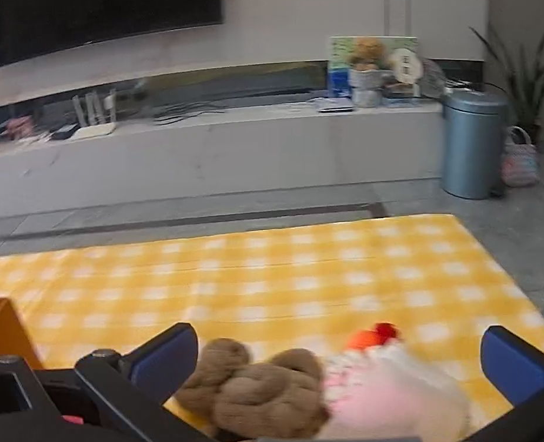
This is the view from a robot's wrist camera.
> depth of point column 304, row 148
about 1.68 metres
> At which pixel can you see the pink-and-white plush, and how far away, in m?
column 383, row 386, 0.27 metres
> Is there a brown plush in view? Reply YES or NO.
YES
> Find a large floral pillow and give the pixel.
not found
